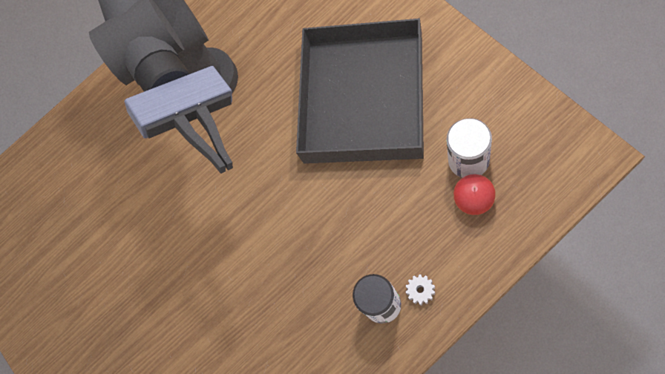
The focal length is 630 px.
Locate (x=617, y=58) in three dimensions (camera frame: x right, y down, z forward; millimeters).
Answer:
(907, -408, 2023)

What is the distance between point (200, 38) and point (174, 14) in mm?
60

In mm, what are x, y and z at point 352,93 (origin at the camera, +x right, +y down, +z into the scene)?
(40, -184, 1242)

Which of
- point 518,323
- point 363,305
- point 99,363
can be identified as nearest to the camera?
point 363,305

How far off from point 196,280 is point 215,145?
42.6 centimetres

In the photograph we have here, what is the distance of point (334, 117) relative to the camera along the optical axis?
4.049ft

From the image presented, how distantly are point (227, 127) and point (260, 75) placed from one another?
0.127 m

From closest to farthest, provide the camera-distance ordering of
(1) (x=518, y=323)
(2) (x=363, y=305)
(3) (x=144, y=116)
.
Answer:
1. (3) (x=144, y=116)
2. (2) (x=363, y=305)
3. (1) (x=518, y=323)

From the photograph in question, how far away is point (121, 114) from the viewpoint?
1.339 m

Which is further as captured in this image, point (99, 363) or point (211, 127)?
point (99, 363)

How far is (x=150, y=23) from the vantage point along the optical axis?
0.914m

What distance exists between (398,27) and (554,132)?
0.354 meters

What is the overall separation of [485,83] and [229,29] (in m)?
0.547

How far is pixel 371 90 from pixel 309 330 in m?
0.472

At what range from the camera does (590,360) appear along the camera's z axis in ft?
5.817

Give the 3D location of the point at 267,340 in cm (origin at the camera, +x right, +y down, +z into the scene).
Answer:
(-11.6, 27.4, 113.0)

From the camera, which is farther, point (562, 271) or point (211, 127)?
point (562, 271)

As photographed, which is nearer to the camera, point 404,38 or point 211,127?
point 211,127

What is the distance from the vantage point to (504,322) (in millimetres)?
1849

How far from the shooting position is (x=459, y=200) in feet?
3.559

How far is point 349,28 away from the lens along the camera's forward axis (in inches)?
48.67

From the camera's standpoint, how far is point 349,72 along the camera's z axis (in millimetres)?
1257

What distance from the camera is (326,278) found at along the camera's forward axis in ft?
3.751
